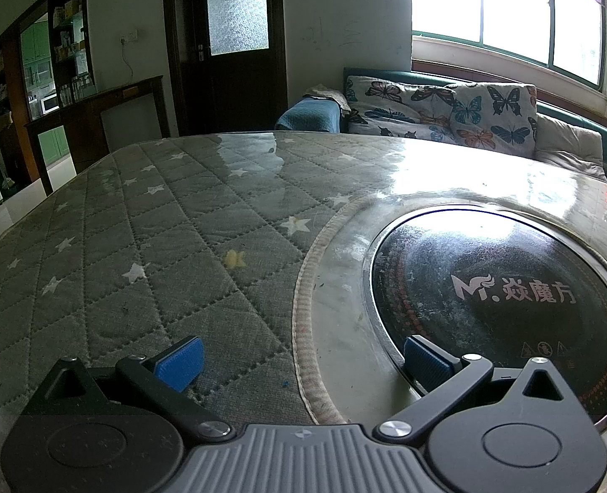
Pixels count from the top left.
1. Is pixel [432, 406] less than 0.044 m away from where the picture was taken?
no
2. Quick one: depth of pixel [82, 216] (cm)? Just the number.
28.2
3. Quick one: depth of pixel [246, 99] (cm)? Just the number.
205.3
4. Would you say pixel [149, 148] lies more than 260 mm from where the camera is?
yes
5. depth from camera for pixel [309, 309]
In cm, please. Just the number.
17.2
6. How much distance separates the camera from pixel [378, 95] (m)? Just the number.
1.507
